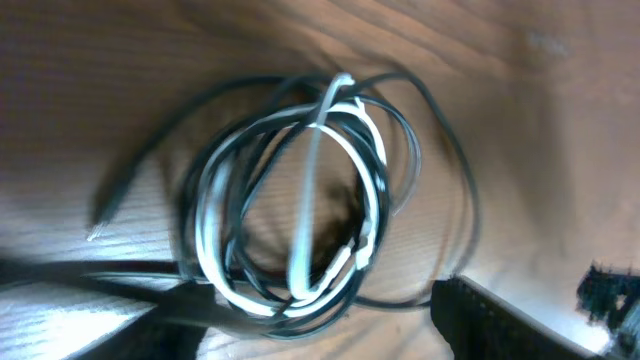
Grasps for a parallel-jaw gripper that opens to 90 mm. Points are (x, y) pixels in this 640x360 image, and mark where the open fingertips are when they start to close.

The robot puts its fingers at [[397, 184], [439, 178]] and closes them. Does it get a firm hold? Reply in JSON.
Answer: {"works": false, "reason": "misses"}

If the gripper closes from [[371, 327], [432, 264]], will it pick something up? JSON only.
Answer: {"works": false, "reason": "misses"}

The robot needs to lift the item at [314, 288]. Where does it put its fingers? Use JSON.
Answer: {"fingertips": [[315, 227], [375, 261]]}

